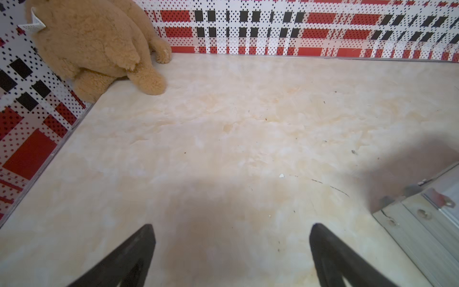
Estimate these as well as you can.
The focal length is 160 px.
Question: Is the tan teddy bear at x=98, y=36 less than 10 cm from the gripper's fingertips?
Answer: no

